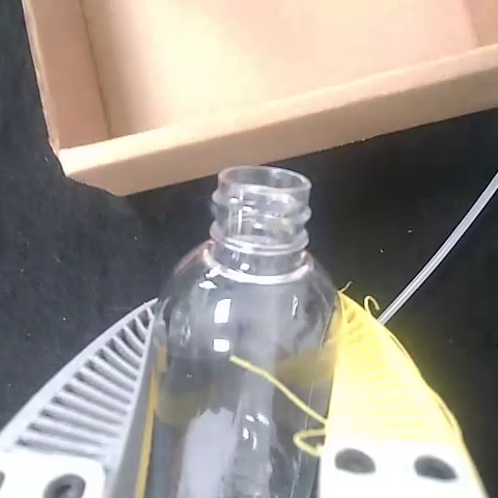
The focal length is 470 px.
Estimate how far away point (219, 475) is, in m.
0.101
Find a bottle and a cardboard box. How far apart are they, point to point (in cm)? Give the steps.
Bottle: at (249, 296), depth ≈ 10.3 cm
Cardboard box: at (164, 92), depth ≈ 20.2 cm
Offset in the image plane ≈ 8.3 cm
Depth offset = 20.2 - 10.3 = 9.9 cm
Total distance = √(offset in the image plane² + depth offset²) = √(8.3² + 9.9²) = 12.9 cm
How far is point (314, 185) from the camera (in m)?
0.193
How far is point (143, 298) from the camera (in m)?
0.195
